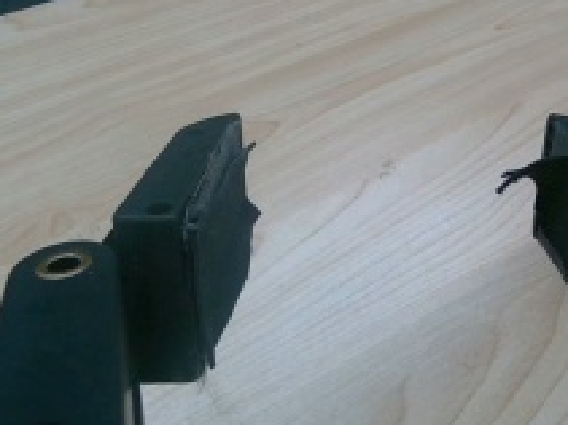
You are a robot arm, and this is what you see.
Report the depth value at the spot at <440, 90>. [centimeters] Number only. 34.7
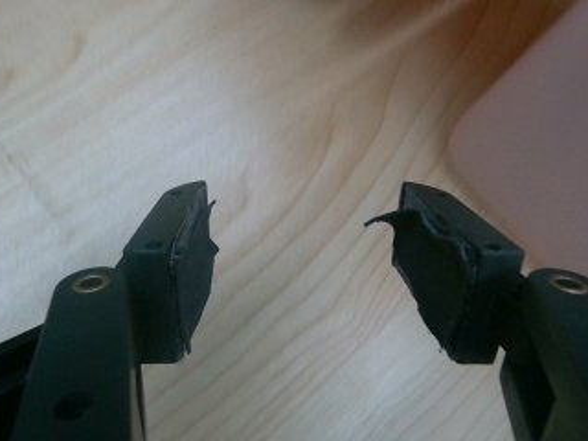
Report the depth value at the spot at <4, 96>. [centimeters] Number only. 15.6
